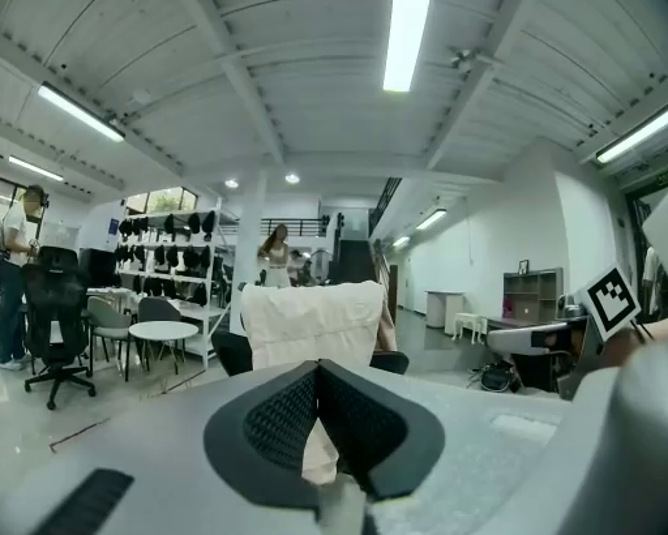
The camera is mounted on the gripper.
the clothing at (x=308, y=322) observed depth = 0.30 meters
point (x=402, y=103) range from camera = 1.59 meters
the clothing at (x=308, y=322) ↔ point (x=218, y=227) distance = 2.28 meters
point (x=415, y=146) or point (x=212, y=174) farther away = point (x=212, y=174)
